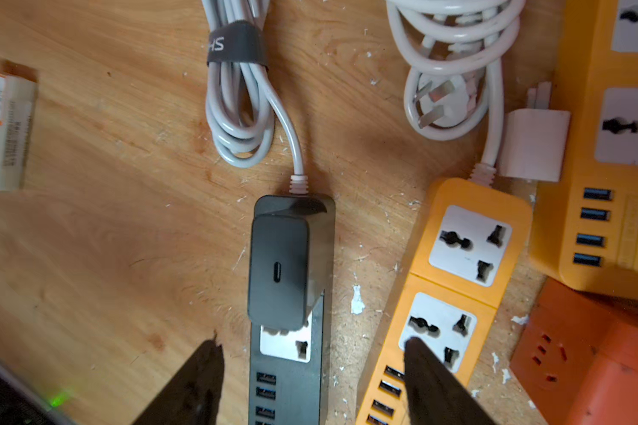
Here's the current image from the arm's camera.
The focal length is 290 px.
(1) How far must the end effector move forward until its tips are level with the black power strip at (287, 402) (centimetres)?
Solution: 4.6 centimetres.
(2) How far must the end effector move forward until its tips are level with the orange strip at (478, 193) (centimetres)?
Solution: 7.6 centimetres.
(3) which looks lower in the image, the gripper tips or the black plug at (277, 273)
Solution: The gripper tips.
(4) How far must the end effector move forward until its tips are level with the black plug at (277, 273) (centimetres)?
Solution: 3.8 centimetres.
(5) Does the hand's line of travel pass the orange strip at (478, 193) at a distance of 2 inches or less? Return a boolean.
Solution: False
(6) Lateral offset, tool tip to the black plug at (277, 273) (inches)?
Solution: 0.6 inches left.
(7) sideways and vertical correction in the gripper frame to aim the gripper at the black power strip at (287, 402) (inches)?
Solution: 0.6 inches left; 4.2 inches down.
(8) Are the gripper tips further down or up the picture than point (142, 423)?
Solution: Up.
